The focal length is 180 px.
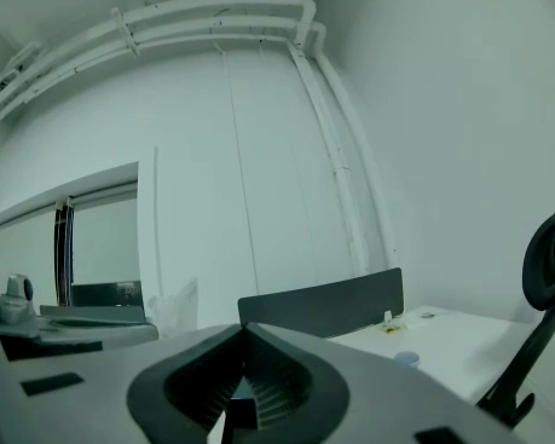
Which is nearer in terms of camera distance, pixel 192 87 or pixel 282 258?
pixel 282 258

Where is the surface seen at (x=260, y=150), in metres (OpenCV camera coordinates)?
(-0.088, -0.401, 0.996)

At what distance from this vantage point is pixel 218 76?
1092 mm

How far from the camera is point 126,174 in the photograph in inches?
34.84

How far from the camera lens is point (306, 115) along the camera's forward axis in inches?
44.16

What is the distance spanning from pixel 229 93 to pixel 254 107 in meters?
0.209

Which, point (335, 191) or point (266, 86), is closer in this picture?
point (335, 191)

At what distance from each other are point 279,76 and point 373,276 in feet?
4.694

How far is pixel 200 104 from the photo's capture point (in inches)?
39.64

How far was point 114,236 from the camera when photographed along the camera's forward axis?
876mm

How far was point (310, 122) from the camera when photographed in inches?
43.73

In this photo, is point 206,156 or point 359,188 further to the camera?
point 359,188

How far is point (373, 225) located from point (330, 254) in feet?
1.097

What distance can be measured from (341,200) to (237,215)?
0.563 meters

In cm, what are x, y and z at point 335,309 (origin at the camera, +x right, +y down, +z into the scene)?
(26.7, 38.1, 75.8)

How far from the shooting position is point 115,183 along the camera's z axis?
2.982ft

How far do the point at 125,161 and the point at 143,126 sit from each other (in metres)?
0.276

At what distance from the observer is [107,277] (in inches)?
31.87

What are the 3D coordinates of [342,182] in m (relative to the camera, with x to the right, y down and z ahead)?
(0.349, -0.213, 0.964)

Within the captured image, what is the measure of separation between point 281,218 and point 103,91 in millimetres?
1760

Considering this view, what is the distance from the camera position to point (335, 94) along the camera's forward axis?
1.213m
